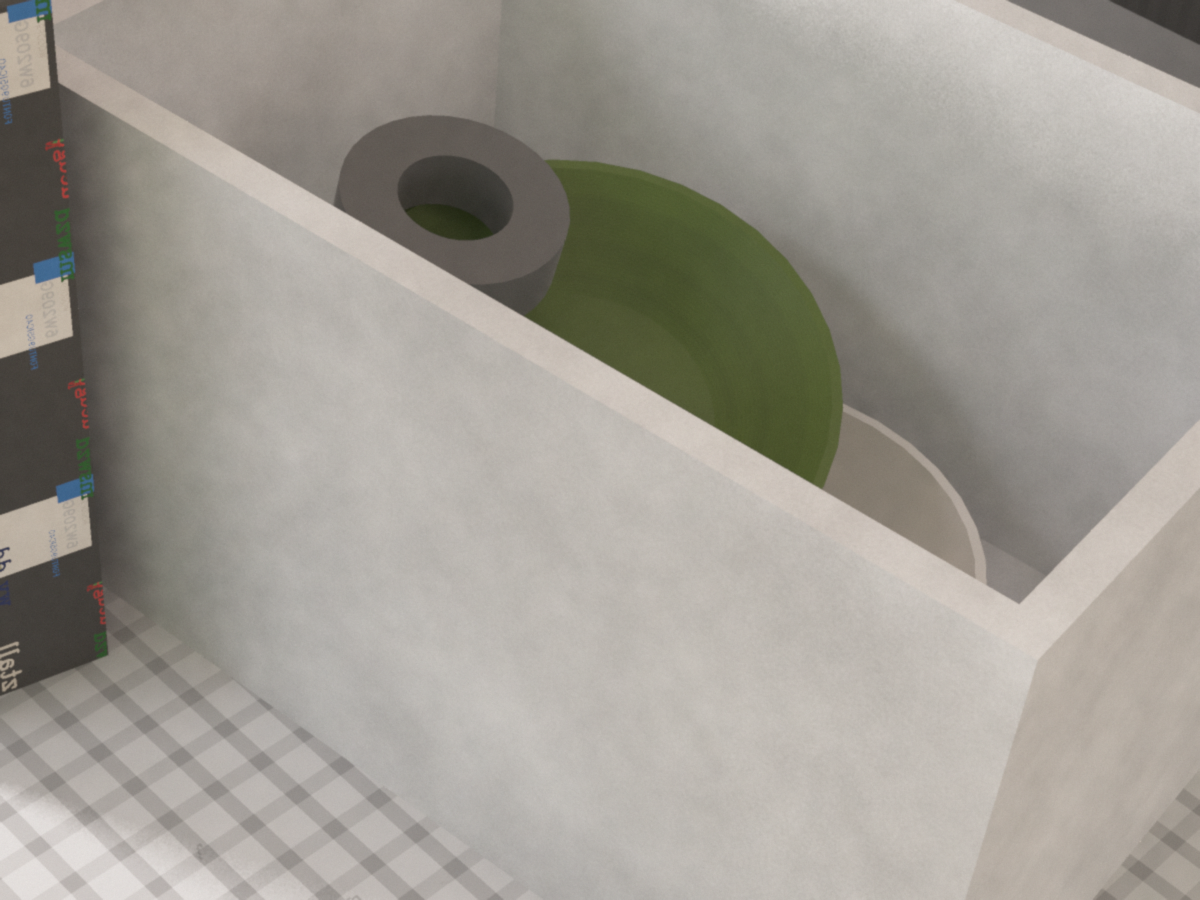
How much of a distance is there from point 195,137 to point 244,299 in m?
0.039

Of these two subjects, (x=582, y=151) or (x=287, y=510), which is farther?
(x=582, y=151)

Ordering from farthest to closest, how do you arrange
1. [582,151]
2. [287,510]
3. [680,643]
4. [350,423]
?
1. [582,151]
2. [287,510]
3. [350,423]
4. [680,643]

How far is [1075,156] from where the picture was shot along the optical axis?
0.616m

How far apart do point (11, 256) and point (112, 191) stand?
0.032 metres

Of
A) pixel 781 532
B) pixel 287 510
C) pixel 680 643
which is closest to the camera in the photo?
pixel 781 532

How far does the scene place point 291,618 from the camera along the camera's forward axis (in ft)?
2.004

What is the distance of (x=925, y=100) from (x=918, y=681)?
224mm

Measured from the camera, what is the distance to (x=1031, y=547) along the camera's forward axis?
2.288 feet

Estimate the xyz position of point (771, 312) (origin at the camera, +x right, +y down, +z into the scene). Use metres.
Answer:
(0.048, -0.039, 0.663)

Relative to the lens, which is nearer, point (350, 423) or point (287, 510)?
point (350, 423)

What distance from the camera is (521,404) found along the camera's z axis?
504 mm

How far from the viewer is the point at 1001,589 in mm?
693

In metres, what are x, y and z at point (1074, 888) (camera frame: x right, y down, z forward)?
(0.118, 0.109, 0.586)

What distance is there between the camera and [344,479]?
562mm

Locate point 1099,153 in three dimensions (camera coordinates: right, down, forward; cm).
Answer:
(13.0, -7.7, 61.1)

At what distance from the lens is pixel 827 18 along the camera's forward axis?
646mm

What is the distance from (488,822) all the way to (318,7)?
9.06 inches

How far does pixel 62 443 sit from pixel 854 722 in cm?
22.3

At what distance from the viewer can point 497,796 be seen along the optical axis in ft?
1.935

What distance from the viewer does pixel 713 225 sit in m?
0.672

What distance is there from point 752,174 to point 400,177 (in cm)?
11.5

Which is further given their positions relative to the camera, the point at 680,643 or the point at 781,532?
the point at 680,643
